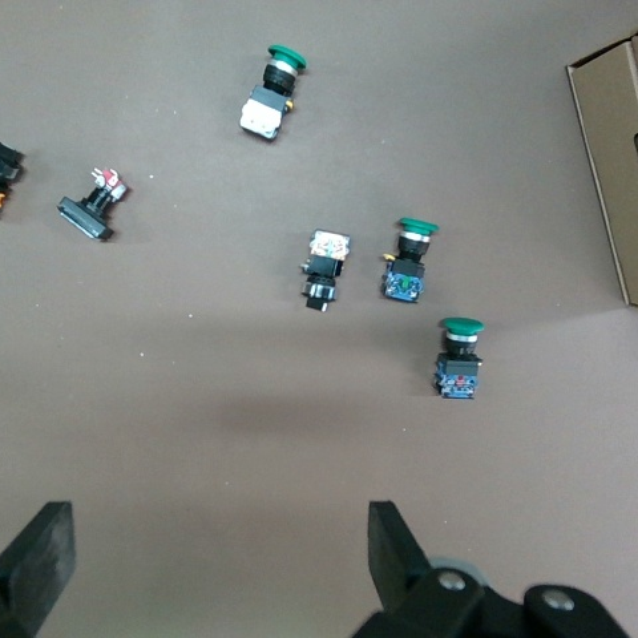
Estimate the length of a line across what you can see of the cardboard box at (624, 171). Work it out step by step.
Physical span ≈ 23.3 cm
Edge pixels: (624, 40), (624, 294)
Apparent span = 294 - 40 = 254 px
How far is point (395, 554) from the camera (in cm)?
11.8
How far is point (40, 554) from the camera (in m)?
0.126
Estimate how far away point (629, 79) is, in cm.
40.7
